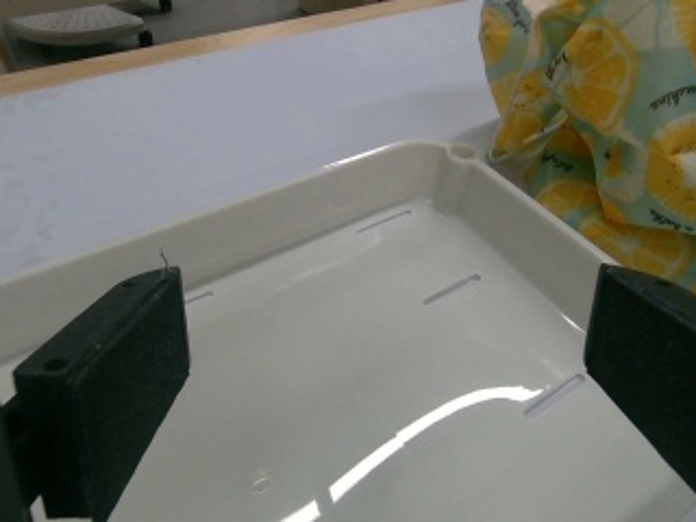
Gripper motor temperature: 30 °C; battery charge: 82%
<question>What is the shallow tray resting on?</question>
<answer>The tray is resting on a white tabletop.</answer>
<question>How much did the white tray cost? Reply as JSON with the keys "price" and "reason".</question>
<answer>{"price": null, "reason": "The photo doesn't show what the tray cost."}</answer>
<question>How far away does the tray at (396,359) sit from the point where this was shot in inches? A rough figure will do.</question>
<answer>8</answer>
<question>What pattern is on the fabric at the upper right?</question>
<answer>It has a print of yellow lemon slices with dark lettering on a light blue-green background.</answer>
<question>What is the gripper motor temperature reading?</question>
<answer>It reads 30 °C.</answer>
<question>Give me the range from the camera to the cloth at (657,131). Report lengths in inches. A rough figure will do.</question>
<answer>8</answer>
